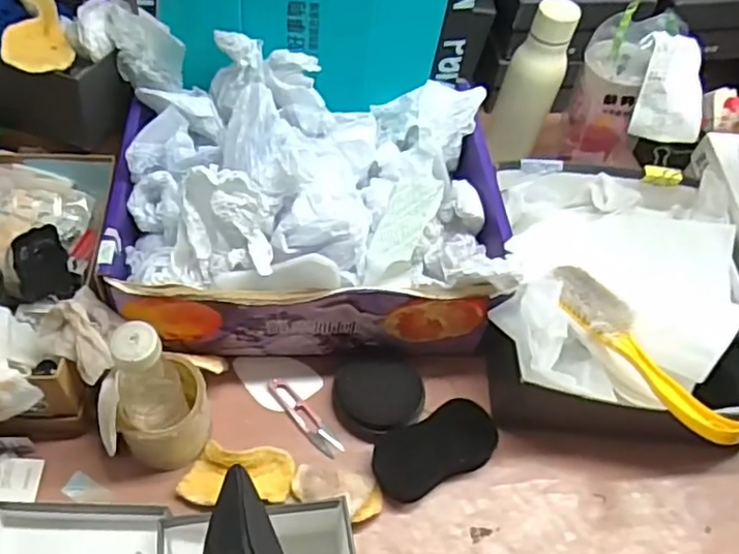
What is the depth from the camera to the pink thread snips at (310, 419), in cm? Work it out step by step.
Edge pixels: (268, 381), (334, 457)
Physical size across the view ≈ 10.5 cm
Size in pixels = √((334 - 268)² + (457 - 381)²) = 101 px
Focal length ≈ 660 px
Distance from the camera = focal length · physical size / size in pixels = 660 · 10.5 / 101 = 68.6 cm
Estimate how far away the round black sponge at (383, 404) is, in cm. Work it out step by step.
Edge pixels: (331, 399), (425, 399)
Physical size across the view ≈ 9.7 cm
Size in pixels = 425 - 331 = 94 px
Distance from the camera = focal length · physical size / size in pixels = 660 · 9.7 / 94 = 68.1 cm
